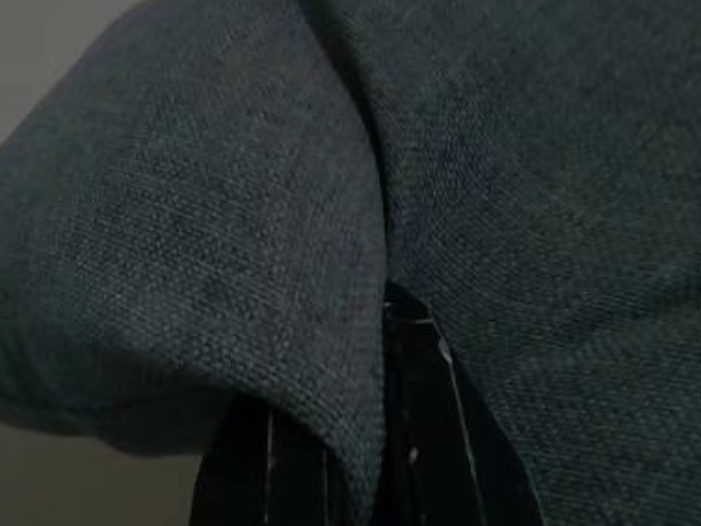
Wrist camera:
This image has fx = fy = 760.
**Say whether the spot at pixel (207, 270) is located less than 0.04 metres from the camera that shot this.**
No.

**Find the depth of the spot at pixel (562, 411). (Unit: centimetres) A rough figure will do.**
Its depth is about 9 centimetres.

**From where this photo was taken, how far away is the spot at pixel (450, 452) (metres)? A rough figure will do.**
Close to 0.07 metres.

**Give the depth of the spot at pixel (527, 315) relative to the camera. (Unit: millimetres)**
Roughly 100 millimetres.

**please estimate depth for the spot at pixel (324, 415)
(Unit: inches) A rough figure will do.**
Looks like 3 inches.

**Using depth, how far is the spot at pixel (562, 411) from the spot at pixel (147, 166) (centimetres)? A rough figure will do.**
Best guess: 6 centimetres.

